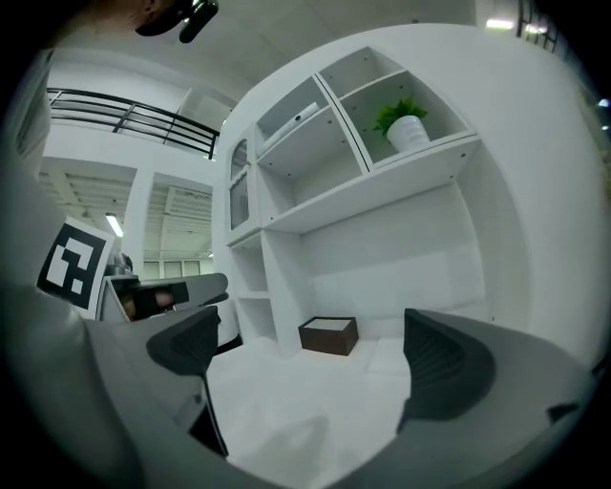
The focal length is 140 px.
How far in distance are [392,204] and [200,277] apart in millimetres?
581

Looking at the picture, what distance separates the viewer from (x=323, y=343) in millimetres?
458

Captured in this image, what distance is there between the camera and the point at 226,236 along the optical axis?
68.2 cm

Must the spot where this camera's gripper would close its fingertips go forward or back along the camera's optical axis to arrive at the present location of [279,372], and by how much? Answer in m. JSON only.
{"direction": "forward", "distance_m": 0.259}

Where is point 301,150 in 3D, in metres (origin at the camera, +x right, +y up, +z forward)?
(-0.024, 0.395, 0.563)

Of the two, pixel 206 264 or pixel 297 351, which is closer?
pixel 297 351

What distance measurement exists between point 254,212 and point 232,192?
283 mm

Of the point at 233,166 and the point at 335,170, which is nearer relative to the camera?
the point at 335,170

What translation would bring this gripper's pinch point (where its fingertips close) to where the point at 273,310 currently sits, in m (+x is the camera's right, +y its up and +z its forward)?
(-0.110, -0.192, 0.369)

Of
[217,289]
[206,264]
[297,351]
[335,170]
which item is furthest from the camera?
[206,264]

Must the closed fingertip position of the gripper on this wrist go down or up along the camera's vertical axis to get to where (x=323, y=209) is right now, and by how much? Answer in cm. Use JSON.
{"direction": "up", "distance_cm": 15.8}

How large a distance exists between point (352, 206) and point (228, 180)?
0.692 metres

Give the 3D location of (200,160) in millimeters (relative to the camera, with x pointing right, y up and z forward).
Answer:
(-1472, 1128, 1588)

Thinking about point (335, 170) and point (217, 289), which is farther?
point (335, 170)

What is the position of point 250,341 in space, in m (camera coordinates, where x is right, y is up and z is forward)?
(-0.278, -0.494, 0.606)

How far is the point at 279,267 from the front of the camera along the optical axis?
0.545 m

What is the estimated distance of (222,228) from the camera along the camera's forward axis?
133.8 cm

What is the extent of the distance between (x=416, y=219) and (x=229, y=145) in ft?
6.685

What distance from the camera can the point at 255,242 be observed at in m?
0.648

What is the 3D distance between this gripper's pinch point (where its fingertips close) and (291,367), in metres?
0.467

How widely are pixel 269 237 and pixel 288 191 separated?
30.8 centimetres

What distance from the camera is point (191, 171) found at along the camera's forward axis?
1.469m

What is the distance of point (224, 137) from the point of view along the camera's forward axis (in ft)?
5.561

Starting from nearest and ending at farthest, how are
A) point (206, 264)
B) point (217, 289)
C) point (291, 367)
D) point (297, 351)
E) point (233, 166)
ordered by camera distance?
point (217, 289) → point (291, 367) → point (297, 351) → point (233, 166) → point (206, 264)

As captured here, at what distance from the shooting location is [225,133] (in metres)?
1.708

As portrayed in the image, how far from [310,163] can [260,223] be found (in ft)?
1.279

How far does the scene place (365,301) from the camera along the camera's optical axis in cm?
52.2
